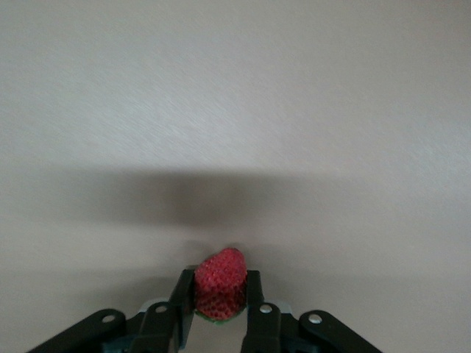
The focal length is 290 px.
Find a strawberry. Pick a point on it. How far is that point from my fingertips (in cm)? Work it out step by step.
Where the fingertips would meet: at (219, 287), depth ≈ 16.4 cm
Strawberry: at (221, 276), depth ≈ 13.9 cm
Ahead = object depth - fingertip depth = 13.9 - 16.4 = -2.5 cm
Right of the fingertips ≈ 0.3 cm
Down from the fingertips ≈ -1.5 cm
Total distance = √(ahead² + right² + down²) = √((-2.5)² + 0.3² + (-1.5)²) = 2.9 cm
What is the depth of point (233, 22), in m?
0.15
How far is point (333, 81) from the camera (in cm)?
16.0
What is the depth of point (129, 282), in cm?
15.3
